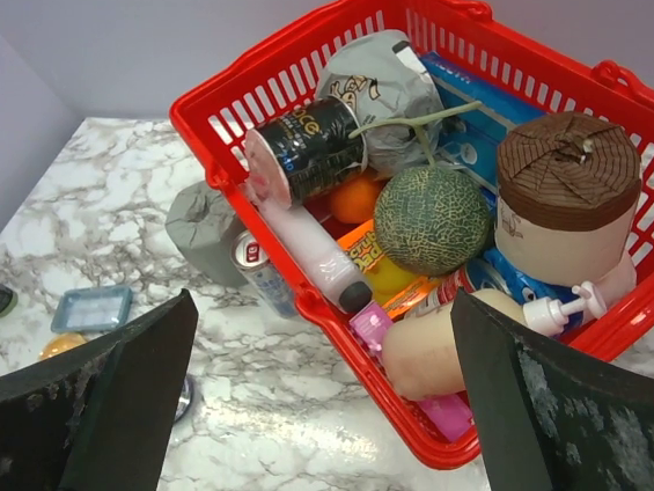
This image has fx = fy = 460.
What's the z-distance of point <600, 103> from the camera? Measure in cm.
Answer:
38.2 cm
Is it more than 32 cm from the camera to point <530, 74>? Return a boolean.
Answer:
true
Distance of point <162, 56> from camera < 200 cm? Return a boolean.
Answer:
true
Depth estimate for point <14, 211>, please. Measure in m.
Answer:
0.887 m
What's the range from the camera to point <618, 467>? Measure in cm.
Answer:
6.0 cm
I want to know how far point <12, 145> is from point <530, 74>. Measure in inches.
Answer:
35.7 in
